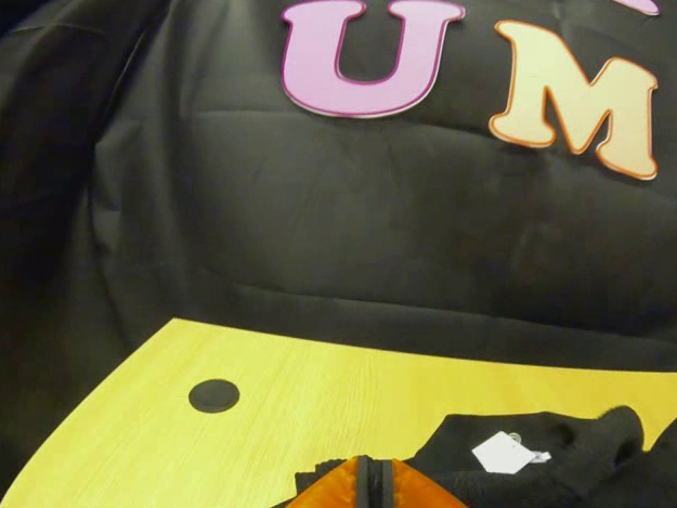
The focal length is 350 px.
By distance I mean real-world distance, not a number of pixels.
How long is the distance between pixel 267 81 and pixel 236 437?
610mm

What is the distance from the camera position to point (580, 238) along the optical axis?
471 mm

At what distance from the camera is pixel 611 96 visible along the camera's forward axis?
0.400 metres

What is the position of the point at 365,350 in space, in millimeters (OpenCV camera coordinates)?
(32, 132, 400)

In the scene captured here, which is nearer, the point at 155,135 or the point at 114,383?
the point at 114,383

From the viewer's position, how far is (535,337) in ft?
1.711

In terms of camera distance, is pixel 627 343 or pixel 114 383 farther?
pixel 627 343

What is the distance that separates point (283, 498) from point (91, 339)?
60.9 cm

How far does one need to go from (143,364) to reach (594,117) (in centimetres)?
76.9

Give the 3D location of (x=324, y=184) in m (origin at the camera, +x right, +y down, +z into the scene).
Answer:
(-0.025, -0.132, 0.564)

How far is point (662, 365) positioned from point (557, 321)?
313mm

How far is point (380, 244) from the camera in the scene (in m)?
0.564

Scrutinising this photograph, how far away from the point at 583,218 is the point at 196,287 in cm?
73.6

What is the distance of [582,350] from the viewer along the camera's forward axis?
0.497m

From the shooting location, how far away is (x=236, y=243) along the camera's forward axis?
0.621 metres

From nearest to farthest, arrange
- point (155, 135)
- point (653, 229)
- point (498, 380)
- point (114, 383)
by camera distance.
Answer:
point (114, 383) < point (498, 380) < point (653, 229) < point (155, 135)

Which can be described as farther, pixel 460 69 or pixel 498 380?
pixel 460 69

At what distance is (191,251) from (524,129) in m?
0.652

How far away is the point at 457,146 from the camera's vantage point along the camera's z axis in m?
0.501

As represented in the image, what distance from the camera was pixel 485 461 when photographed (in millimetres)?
213

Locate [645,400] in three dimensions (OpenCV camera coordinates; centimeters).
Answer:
(41.1, 20.4, 28.2)

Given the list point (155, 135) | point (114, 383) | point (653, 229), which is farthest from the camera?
point (155, 135)

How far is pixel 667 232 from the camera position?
0.406 meters
